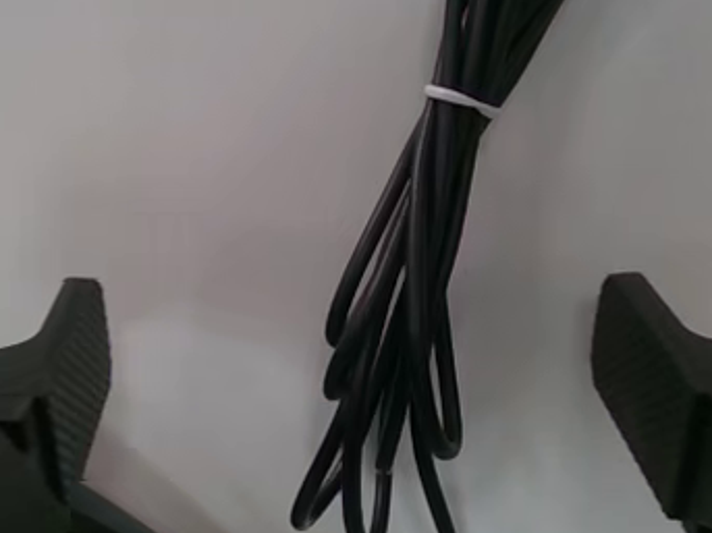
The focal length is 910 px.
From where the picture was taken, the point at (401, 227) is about six inches away.
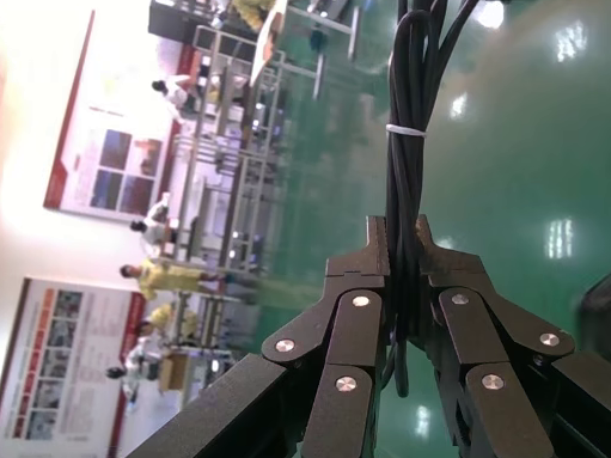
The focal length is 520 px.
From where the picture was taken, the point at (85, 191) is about two hundred eighteen inches away.
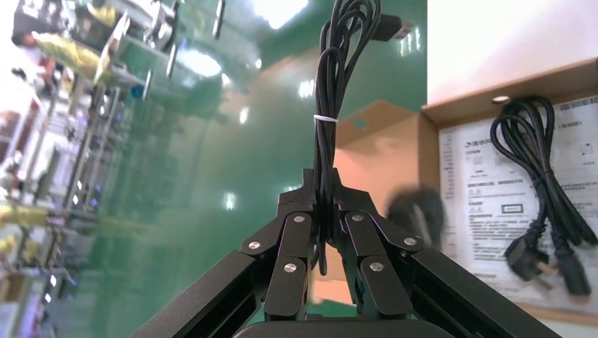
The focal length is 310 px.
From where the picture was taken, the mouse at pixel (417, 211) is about fifteen inches away.
